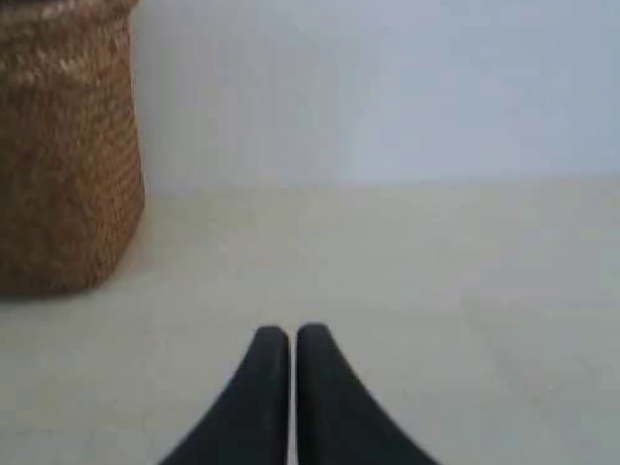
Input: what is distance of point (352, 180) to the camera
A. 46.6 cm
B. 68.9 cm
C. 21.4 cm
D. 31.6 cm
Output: B. 68.9 cm
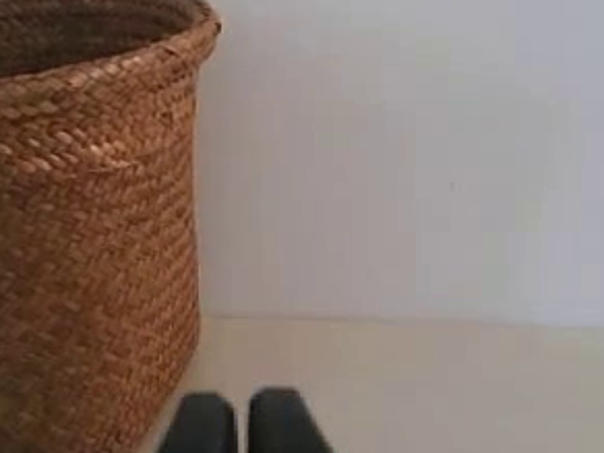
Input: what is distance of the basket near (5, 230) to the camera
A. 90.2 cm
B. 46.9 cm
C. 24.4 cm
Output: B. 46.9 cm
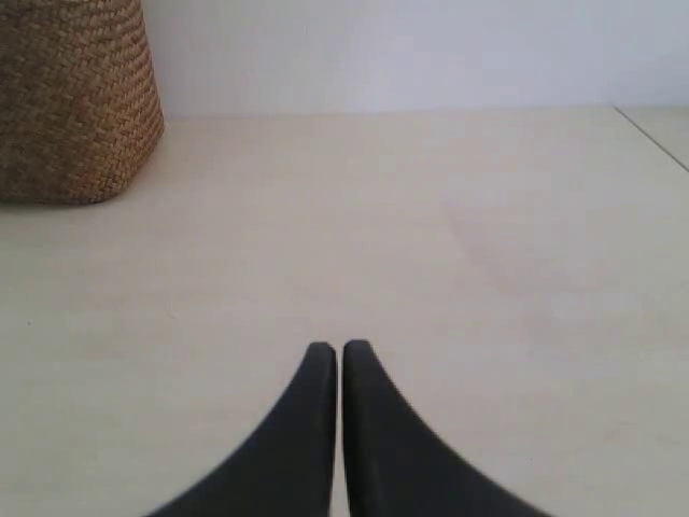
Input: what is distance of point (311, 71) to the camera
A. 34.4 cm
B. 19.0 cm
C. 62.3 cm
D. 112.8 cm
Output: C. 62.3 cm
